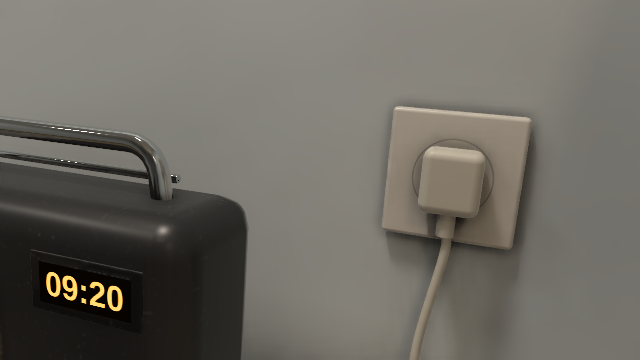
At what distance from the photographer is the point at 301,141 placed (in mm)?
350

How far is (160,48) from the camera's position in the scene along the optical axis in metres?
0.370

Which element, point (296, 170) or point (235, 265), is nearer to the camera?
point (235, 265)

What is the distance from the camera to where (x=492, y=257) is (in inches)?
12.81

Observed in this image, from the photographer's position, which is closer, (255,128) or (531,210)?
(531,210)

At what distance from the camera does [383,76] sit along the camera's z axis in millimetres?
326

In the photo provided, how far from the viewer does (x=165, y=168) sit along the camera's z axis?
0.881 ft

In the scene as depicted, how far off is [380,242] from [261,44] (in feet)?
0.530

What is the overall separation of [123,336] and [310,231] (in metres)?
0.153

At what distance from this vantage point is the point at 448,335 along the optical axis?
343 millimetres

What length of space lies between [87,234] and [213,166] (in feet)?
0.464

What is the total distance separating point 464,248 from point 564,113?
10.5cm

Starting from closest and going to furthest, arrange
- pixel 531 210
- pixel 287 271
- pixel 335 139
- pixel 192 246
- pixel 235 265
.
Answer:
pixel 192 246
pixel 235 265
pixel 531 210
pixel 335 139
pixel 287 271

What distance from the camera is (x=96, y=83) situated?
39.2 cm

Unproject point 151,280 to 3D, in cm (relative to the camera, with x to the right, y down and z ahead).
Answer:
(-7.9, 4.7, 23.3)

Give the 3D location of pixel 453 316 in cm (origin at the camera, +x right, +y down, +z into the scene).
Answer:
(9.2, 9.4, 34.0)

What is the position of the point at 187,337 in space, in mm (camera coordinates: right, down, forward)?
(-65, 78, 244)

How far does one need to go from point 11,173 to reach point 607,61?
0.362m

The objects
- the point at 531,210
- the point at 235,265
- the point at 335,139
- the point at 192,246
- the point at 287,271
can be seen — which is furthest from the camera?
the point at 287,271

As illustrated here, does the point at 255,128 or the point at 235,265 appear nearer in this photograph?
the point at 235,265

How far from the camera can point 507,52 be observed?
0.990 ft

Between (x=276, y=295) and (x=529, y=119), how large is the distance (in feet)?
0.712

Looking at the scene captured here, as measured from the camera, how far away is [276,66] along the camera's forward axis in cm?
34.6
